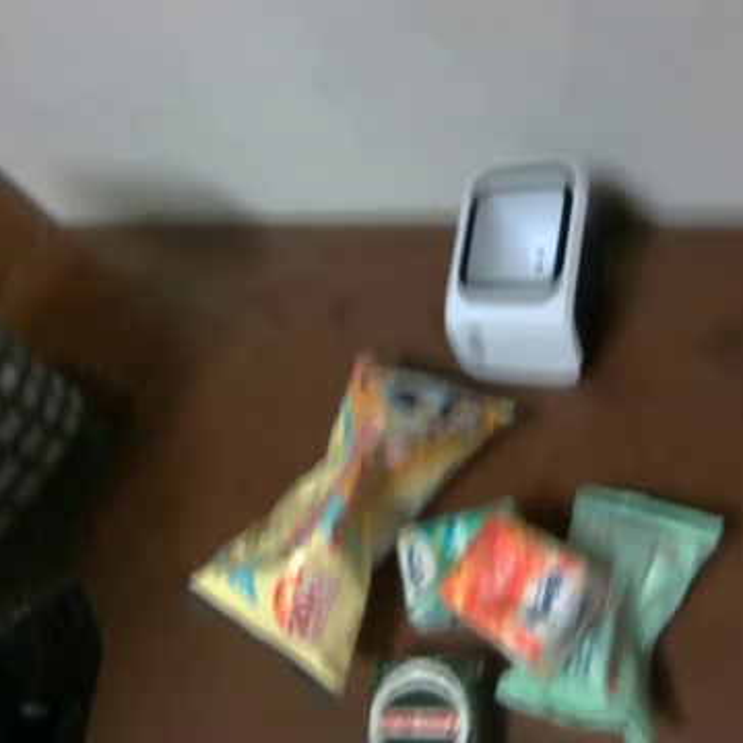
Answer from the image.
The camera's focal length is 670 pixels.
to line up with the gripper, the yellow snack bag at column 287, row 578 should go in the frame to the right.
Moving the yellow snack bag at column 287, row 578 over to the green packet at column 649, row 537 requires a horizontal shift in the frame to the right.
